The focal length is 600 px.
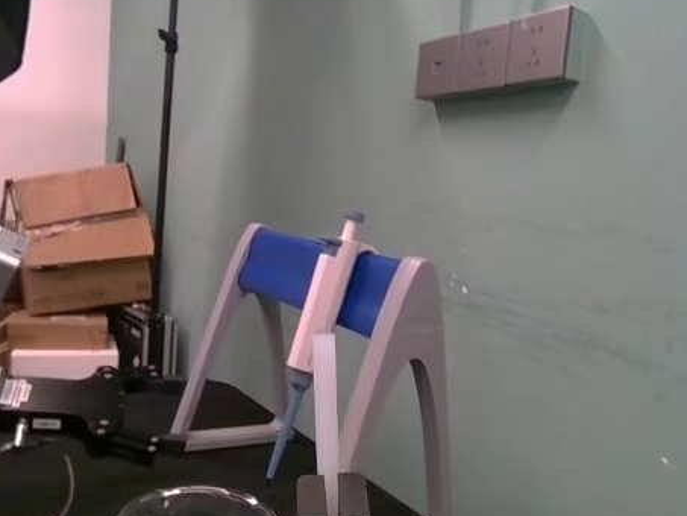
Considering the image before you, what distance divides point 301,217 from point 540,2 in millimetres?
625

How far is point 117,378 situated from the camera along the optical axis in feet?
1.658

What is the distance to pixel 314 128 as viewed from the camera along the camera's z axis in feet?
4.039

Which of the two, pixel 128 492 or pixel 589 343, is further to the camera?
pixel 589 343

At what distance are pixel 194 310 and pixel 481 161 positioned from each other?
3.554 feet

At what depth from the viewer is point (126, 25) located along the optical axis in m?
2.310

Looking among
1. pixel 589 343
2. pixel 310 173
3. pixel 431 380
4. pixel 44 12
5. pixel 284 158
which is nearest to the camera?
pixel 431 380

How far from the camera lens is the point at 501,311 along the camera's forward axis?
33.89 inches

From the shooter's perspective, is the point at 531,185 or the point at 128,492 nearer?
the point at 128,492

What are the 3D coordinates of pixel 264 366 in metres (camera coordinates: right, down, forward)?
(-0.190, 0.260, 1.411)

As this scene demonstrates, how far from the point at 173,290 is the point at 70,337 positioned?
1.107ft

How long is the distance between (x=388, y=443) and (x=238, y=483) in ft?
1.494

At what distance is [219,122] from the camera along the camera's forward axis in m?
1.588

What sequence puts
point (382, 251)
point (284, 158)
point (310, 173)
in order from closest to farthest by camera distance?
1. point (382, 251)
2. point (310, 173)
3. point (284, 158)

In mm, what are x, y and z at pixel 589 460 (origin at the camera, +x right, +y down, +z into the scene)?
(302, 251, 752)

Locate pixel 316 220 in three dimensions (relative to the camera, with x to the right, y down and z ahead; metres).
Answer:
(-0.058, -0.075, 1.224)

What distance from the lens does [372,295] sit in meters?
0.505

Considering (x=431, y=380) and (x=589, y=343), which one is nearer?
(x=431, y=380)

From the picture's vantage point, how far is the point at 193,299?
1719mm

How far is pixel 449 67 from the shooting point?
895 mm

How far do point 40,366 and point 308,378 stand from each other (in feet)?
4.648

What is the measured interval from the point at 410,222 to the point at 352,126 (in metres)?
0.241

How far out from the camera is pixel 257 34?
4.689 ft
